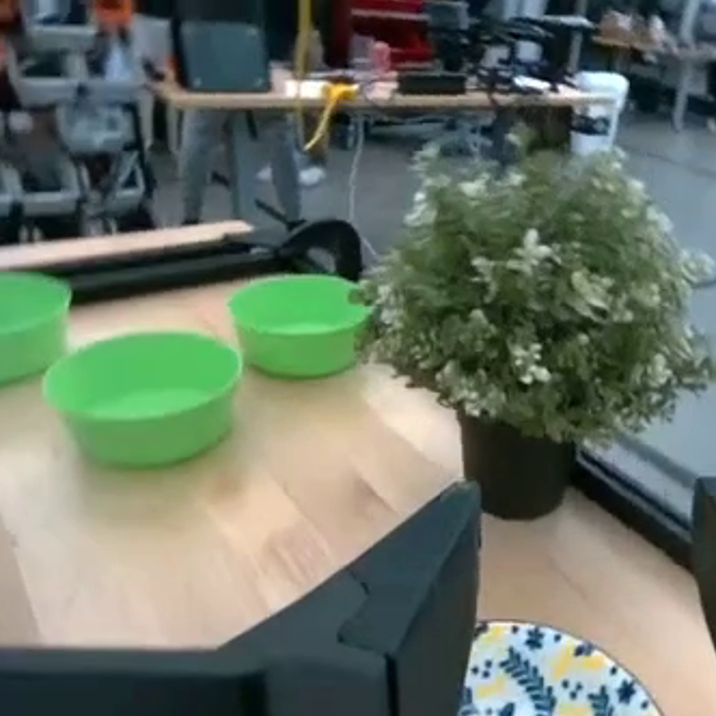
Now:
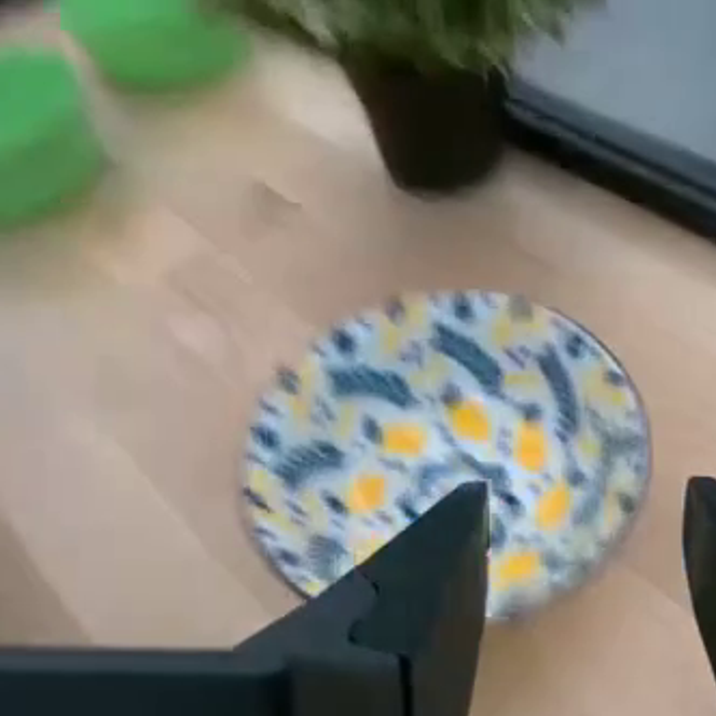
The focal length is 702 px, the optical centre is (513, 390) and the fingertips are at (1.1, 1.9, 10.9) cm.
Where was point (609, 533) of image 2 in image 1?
out of view
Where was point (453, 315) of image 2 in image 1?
[525, 644]
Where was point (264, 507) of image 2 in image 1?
out of view
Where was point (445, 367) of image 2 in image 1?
[508, 687]
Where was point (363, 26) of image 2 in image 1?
[500, 409]
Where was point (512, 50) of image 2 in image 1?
[601, 438]
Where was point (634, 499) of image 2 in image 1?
out of view
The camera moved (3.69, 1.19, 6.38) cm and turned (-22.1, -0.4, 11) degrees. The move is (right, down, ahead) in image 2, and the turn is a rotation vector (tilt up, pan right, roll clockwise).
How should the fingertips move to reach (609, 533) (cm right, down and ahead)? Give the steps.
Match in image 1: out of view, so can't triangulate
Depth: about 19.4 cm
Right of the camera = (x - centre x) * depth / focal length = (609 - 513) * 19.4 / 702 = 2.7 cm
Down from the camera = (y - centre y) * depth / focal length = (533 - 390) * 19.4 / 702 = 4.0 cm
From the fingertips = (right, down, depth) - fingertips = (2.7, 4.0, 19.4) - (1.1, 1.9, 10.9) = (1.6, 2.1, 8.5) cm
Would closing now pinch that exact spot? no
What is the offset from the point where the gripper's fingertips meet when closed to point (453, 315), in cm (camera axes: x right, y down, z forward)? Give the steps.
Match in image 1: (525, 644)
Lens distortion: small
With the camera's turn undone = (525, 644) rotated by (22.1, 0.4, -11) degrees = (549, 358)
Disparity in x = 549 - 453 = 96 px
Pixels from centre = 549 - 513 = 36 px
Depth = (focal length * move right - pixels from centre * move ahead) / disparity = (702 * 3.69 - 36 * 6.38) / 96 = (2590.38 - 229.68) / 96 = 2360.7 / 96 = 24.6 cm
Right of the camera = (x - centre x) * depth / focal length = (453 - 513) * 24.6 / 702 = -2.1 cm
Down from the camera = (y - centre y) * depth / focal length = (315 - 390) * 24.6 / 702 = -2.6 cm
From the fingertips = (right, down, depth) - fingertips = (-2.1, -2.6, 24.6) - (1.1, 1.9, 10.9) = (-3.2, -4.5, 13.7) cm
Would closing now pinch that exact spot? no
